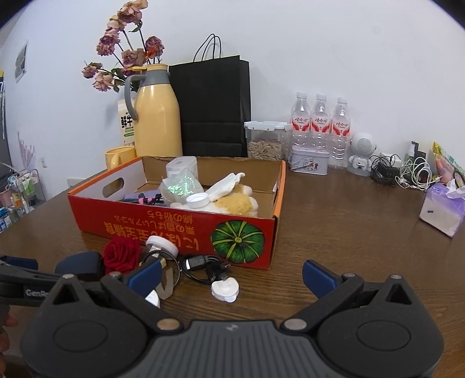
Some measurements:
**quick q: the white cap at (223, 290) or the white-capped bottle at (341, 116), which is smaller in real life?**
the white cap

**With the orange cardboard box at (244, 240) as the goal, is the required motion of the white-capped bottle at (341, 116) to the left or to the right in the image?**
left

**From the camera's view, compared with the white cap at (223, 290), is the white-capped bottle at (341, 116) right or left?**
right

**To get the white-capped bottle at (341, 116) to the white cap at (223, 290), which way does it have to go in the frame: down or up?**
down

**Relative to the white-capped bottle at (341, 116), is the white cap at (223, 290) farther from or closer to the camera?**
closer

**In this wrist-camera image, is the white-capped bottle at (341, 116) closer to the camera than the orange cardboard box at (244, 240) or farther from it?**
farther

